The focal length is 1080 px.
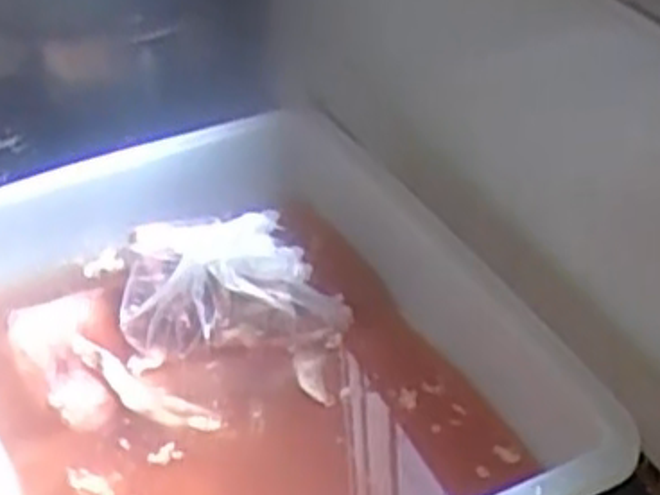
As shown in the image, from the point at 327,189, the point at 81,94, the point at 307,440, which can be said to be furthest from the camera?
the point at 81,94

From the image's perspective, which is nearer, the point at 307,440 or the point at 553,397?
the point at 307,440

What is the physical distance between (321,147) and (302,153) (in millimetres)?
17

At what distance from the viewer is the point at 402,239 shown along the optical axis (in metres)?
0.86

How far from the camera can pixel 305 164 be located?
0.86 m

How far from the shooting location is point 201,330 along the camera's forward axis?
0.82 m

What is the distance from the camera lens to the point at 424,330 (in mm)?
909

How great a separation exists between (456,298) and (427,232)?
0.07 meters

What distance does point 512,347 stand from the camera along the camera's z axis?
34.70 inches

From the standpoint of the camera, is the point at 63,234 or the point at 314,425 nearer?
the point at 314,425

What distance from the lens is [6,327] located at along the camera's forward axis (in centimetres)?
84.2

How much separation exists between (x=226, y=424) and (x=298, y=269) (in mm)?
129

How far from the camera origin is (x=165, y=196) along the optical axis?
2.891 ft

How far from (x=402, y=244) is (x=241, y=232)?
134 millimetres

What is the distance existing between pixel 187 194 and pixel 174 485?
0.837 ft

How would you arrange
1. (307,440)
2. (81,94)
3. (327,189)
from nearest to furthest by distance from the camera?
1. (307,440)
2. (327,189)
3. (81,94)

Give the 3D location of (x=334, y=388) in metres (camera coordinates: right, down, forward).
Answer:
(0.003, 0.106, 0.815)

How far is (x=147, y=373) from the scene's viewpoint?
0.83 metres

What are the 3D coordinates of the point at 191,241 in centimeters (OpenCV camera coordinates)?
(-10.8, -0.5, 83.4)

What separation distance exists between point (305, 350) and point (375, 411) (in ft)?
1.52

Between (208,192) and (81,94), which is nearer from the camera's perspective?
(208,192)

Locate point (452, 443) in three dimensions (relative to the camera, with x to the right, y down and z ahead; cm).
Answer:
(8.4, 13.4, 74.0)

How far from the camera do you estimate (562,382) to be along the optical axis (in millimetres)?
886
